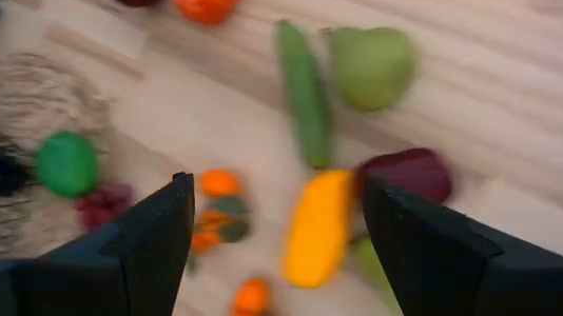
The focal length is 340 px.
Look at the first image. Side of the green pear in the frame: right.
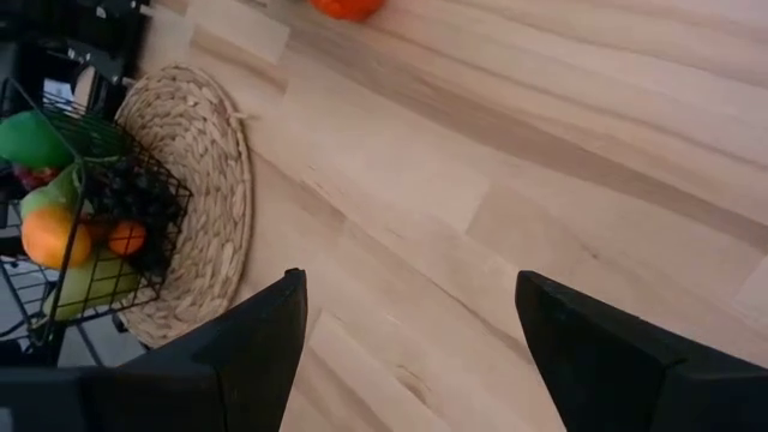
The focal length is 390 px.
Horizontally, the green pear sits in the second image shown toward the left.
